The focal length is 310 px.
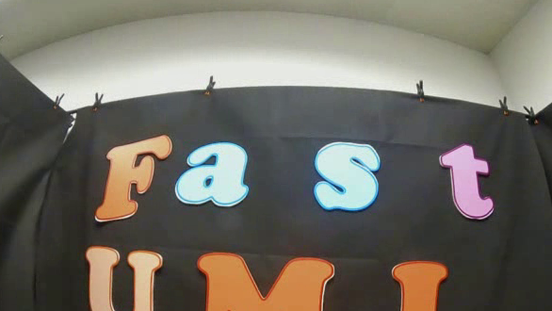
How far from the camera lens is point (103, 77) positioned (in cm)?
175.6

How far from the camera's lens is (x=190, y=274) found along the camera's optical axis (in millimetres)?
712

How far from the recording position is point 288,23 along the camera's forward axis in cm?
201.3

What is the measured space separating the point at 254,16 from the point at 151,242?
195.4 centimetres

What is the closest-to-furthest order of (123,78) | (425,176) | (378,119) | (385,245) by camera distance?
1. (385,245)
2. (425,176)
3. (378,119)
4. (123,78)

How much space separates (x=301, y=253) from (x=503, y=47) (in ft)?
8.199

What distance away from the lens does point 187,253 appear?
2.449 feet

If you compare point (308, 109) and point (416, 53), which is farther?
point (416, 53)

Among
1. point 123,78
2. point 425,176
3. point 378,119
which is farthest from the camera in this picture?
point 123,78

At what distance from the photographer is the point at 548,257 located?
614 millimetres

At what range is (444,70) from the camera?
1.800 meters

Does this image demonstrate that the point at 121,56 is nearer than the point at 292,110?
No

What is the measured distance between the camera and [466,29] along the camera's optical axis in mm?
1949

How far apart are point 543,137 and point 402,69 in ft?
3.509

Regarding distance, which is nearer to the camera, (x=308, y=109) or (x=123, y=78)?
(x=308, y=109)

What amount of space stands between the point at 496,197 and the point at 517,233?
145 millimetres

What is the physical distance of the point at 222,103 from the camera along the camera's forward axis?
3.509 ft

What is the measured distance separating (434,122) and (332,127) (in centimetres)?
35.1

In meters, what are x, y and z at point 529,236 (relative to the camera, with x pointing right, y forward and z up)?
(0.759, 0.669, -0.225)

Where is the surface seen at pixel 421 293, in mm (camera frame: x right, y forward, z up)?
(356, 621, -376)

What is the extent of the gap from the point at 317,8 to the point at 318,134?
1.701 m

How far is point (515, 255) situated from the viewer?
647 mm

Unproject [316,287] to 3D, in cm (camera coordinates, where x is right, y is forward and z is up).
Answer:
(8.9, 65.6, -35.3)
